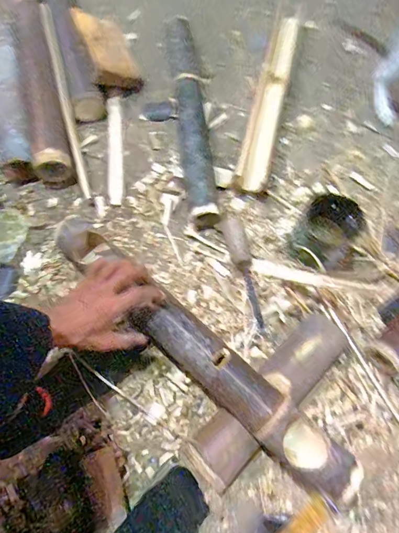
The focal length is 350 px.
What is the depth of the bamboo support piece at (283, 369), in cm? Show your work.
Edges: (339, 328), (196, 478)
Actual size ≈ 33.1 cm
Size in the image = √((339 - 196)² + (478 - 328)²) = 207 px
Depth = focal length · actual size / size in the image = 350 · 33.1 / 207 = 56.0 cm
